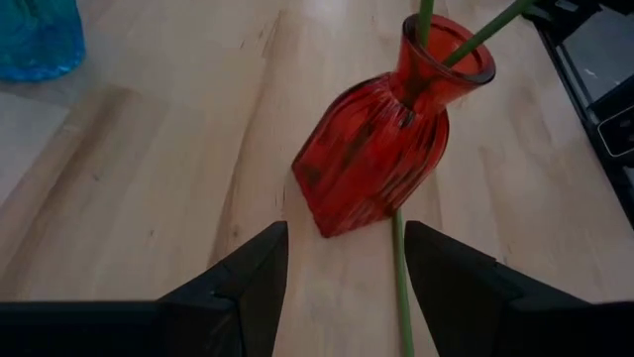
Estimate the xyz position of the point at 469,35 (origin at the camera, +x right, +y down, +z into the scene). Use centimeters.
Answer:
(5.4, -5.3, 11.6)

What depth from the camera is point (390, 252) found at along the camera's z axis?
0.618 feet

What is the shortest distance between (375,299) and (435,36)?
129 mm

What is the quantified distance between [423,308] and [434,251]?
0.76 inches

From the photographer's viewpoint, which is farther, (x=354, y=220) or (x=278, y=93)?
(x=278, y=93)

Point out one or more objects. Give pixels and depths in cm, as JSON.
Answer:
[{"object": "red vase", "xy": [381, 149], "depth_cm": 13.4}]

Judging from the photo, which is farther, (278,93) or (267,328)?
(278,93)

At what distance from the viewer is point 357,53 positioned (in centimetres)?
27.7

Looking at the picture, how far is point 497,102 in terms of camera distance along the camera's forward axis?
0.30 meters

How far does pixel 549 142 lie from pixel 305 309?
279mm

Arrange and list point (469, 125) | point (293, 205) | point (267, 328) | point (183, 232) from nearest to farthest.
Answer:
point (267, 328) → point (183, 232) → point (293, 205) → point (469, 125)

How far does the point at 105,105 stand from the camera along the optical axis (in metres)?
0.18

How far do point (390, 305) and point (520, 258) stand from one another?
10.8 cm

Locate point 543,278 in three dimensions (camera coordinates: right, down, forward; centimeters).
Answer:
(15.0, 6.4, 21.3)

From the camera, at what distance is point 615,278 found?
23.3cm

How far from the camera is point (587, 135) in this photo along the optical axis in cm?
32.3

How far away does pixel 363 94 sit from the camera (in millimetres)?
133

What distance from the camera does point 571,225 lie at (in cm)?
24.7
